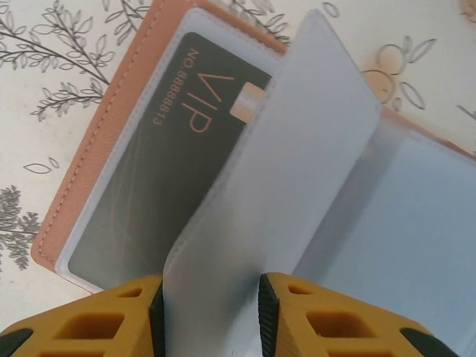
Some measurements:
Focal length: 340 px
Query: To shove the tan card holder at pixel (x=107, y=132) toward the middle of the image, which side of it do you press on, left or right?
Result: Left.
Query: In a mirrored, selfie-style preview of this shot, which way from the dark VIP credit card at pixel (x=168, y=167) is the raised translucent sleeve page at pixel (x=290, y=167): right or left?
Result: Left.
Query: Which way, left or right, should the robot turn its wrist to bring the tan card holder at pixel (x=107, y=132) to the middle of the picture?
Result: Left.
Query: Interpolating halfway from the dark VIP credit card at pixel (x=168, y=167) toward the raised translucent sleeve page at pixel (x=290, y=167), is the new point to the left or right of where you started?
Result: Right.
